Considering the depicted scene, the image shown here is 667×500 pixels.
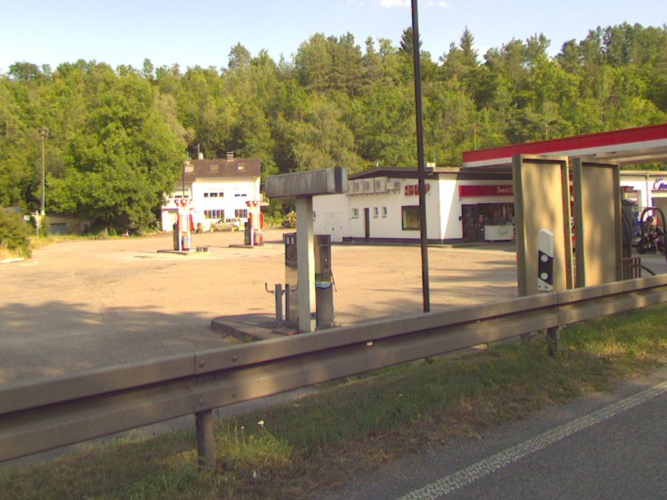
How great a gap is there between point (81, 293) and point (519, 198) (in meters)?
12.6

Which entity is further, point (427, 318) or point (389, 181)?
point (389, 181)

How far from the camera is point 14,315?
1320 cm

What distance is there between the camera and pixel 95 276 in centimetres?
2190

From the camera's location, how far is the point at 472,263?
2542 centimetres

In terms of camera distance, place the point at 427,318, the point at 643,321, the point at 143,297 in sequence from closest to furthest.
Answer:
the point at 643,321
the point at 427,318
the point at 143,297

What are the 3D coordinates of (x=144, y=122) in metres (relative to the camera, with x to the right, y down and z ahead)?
(-20.41, -13.20, 69.09)

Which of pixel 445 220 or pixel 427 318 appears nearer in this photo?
pixel 427 318

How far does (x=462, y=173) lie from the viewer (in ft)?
129

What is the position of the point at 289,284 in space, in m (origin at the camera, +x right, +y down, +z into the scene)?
(-0.72, 0.54, 10.71)

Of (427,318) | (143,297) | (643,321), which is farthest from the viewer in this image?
(143,297)

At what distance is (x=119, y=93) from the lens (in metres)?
66.1

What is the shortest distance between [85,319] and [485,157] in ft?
96.9

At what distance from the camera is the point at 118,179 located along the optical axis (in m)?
64.7

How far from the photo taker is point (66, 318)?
12.8 m

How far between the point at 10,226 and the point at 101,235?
27.9 m

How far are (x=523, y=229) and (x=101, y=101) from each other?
216ft

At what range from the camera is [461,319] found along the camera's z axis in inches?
481

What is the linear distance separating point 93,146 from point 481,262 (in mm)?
50208

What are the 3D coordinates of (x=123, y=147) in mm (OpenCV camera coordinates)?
(-21624, -10106, 65818)

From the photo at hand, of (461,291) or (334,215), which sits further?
(334,215)

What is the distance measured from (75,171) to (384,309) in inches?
2337

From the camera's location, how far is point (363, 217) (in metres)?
45.0
